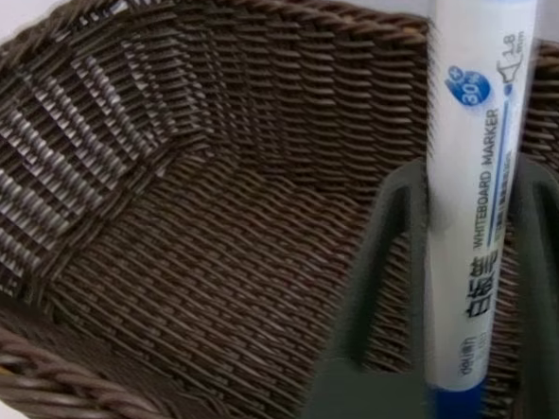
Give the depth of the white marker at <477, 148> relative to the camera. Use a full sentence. The white marker at <477, 148> is at a depth of 10.4 cm.
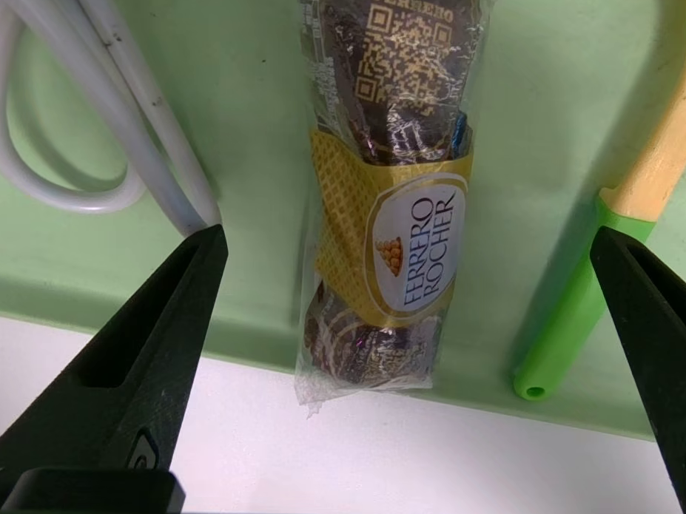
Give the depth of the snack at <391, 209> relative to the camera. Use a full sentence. The snack at <391, 209> is at a depth of 10.4 cm.
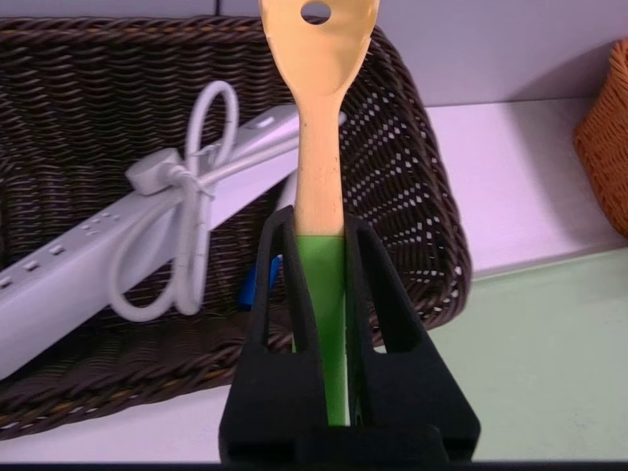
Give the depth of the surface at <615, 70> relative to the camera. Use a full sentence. The surface at <615, 70> is at a depth of 37.0 cm.
